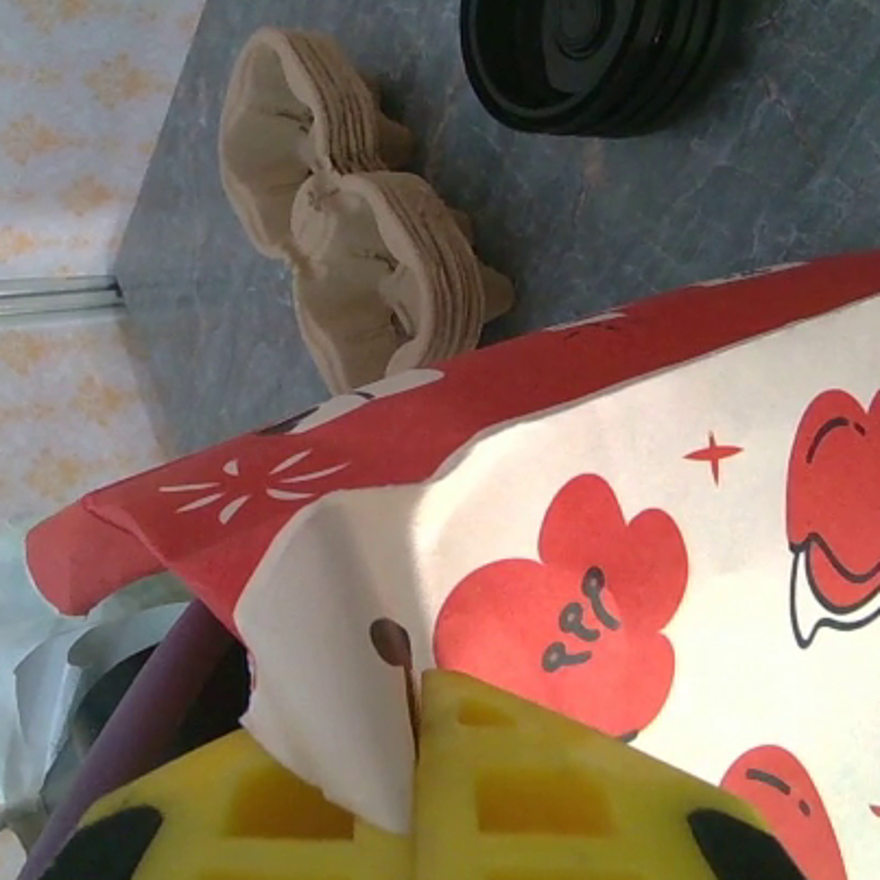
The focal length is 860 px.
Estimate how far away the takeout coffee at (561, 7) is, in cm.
30.7
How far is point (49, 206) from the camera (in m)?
0.801
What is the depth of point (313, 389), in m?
0.589
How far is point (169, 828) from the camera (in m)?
0.061
